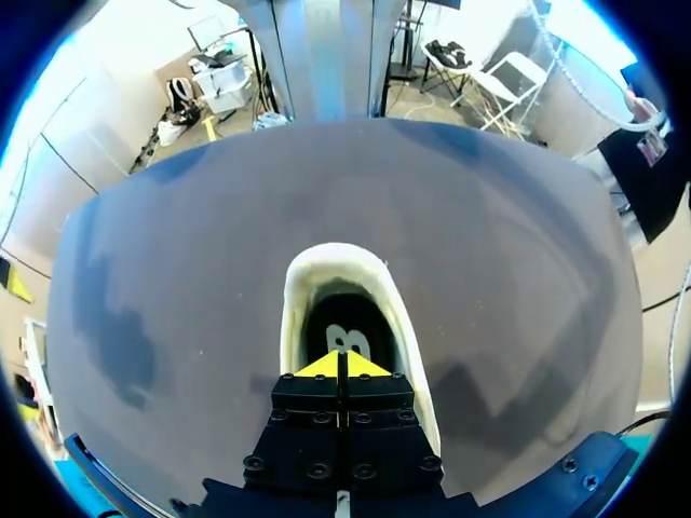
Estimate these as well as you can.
### which is nearer, the spot at pixel (x=252, y=426) or the spot at pixel (x=235, y=116)
The spot at pixel (x=252, y=426).

### Say how much deeper the spot at pixel (x=181, y=144) sits than the spot at pixel (x=525, y=302).
49.0 inches.

### From the viewpoint of this shot, is the spot at pixel (x=246, y=230) under 5.1 inches away?
Nope.

### Between the spot at pixel (x=258, y=205) and the spot at pixel (x=422, y=311), which is further from where the shot was taken?
The spot at pixel (x=258, y=205).

